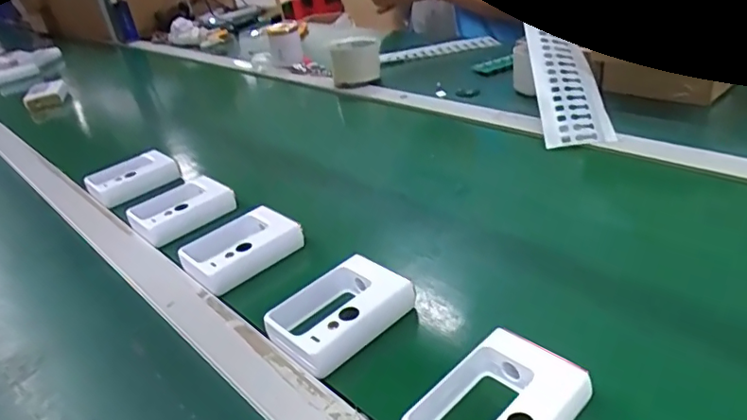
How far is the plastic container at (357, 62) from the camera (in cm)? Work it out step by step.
Endpoints: (331, 61), (380, 61)
Actual size ≈ 7.8 cm
Size in the image = 380 − 331 = 49 px
Focal length ≈ 540 px
Depth = focal length × actual size ÷ size in the image = 540 × 7.8 ÷ 49 = 86.0 cm
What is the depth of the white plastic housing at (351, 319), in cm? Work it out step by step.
Endpoints: (288, 355), (393, 272)
Actual size ≈ 9.9 cm
Size in the image = √((393 − 288)² + (355 − 272)²) = 134 px
Depth = focal length × actual size ÷ size in the image = 540 × 9.9 ÷ 134 = 39.9 cm
